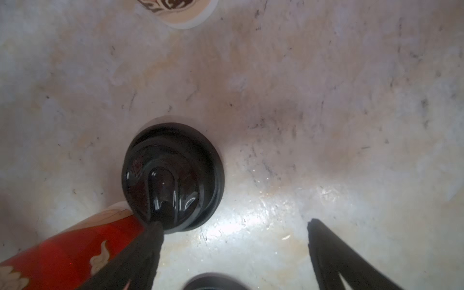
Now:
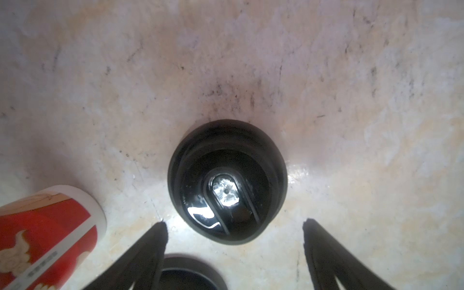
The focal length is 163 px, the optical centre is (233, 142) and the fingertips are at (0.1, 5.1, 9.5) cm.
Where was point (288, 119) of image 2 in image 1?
[331, 150]
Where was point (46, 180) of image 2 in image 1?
[115, 196]
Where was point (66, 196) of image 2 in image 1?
[130, 212]
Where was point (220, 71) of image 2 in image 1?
[264, 107]
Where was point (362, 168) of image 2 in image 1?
[416, 202]
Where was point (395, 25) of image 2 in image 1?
[447, 58]
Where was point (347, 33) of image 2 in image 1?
[392, 68]
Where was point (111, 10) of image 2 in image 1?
[176, 62]
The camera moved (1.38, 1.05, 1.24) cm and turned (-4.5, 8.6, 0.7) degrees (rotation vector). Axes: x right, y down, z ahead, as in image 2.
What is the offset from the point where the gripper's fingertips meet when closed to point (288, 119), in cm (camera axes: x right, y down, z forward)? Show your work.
Match in image 1: (331, 150)
Lens distortion: small, but non-square pixels can throw off triangulation
Depth ≈ 11.9 cm
Right of the camera = (x - centre x) × depth / focal length = (288 - 233) × 11.9 / 163 = 4.0 cm
Down from the camera = (y - centre y) × depth / focal length = (119 - 142) × 11.9 / 163 = -1.7 cm
From the fingertips = (right, down, depth) - fingertips = (4.0, -1.7, 11.9) - (0.1, 5.1, 9.5) = (3.9, -6.8, 2.4) cm
Would closing now pinch that exact spot? no
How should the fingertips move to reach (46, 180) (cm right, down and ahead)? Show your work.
Match in image 1: (115, 196)
Lens distortion: small
With the camera's turn undone = (115, 196) rotated by (4.5, -8.6, -0.7) degrees = (77, 190)
Parallax in x = 77 - 46 = 31 px
Pixels from centre = 77 - 233 = -156 px
Depth = (focal length × move right - pixels from centre × move ahead) / parallax = (163 × 1.38 - (-156) × 1.24) / 31 = (224.94 - (-193.44)) / 31 = 418.38 / 31 = 13.5 cm
Right of the camera ≈ -15.7 cm
Down from the camera ≈ 2.9 cm
From the fingertips = (right, down, depth) - fingertips = (-15.7, 2.9, 13.5) - (0.1, 5.1, 9.5) = (-15.8, -2.2, 4.0) cm
Would closing now pinch that exact spot? no
